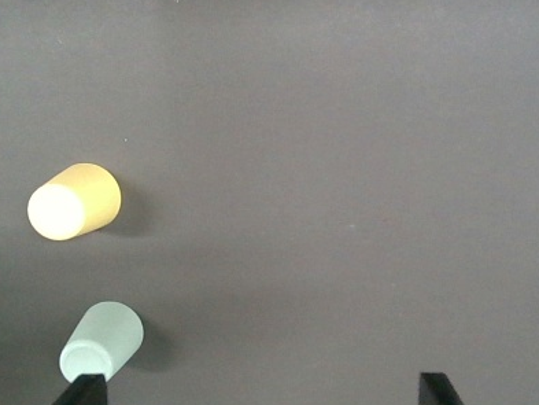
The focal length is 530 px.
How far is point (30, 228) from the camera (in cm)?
60.9
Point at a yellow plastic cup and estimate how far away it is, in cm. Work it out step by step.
Position in the image: (81, 199)
Opposite edges: (31, 224), (116, 182)
Size in pixels = √((116 - 31)² + (224 - 182)²) = 95 px
Actual size ≈ 10.2 cm
Distance from the camera = focal length · actual size / size in pixels = 530 · 10.2 / 95 = 56.9 cm
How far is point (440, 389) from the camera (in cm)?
13.6
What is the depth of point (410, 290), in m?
0.623
